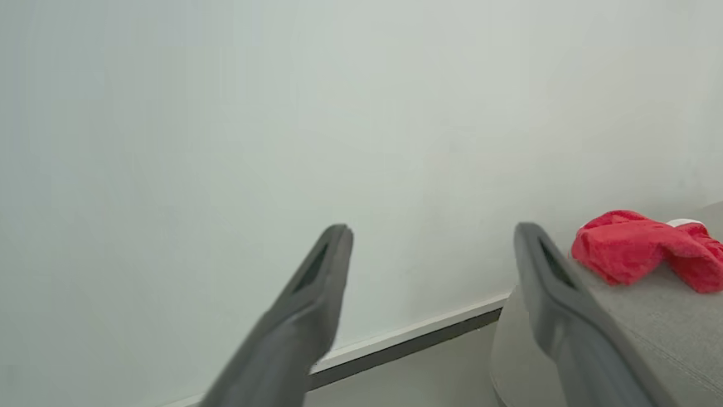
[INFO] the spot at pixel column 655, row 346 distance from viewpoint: 402 millimetres
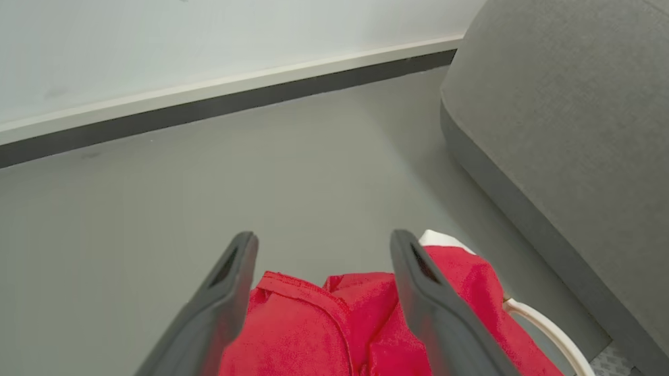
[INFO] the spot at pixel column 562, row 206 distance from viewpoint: 398 millimetres
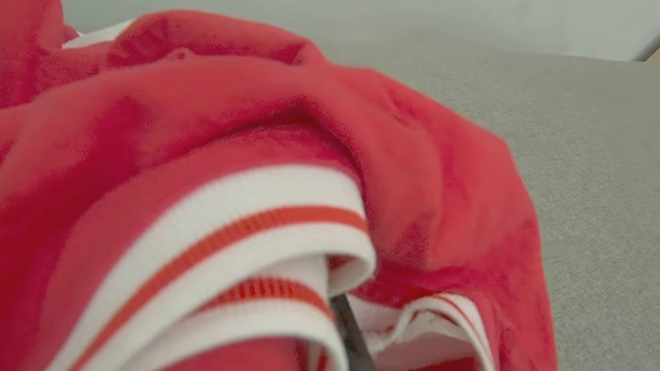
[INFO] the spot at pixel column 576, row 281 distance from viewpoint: 219 millimetres
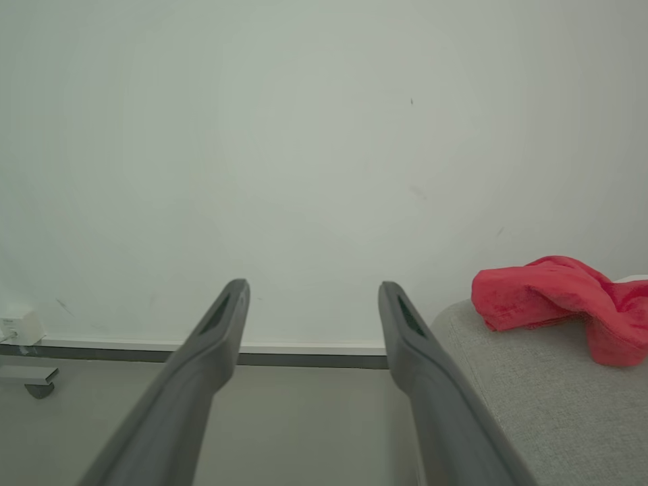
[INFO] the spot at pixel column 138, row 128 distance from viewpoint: 656 millimetres
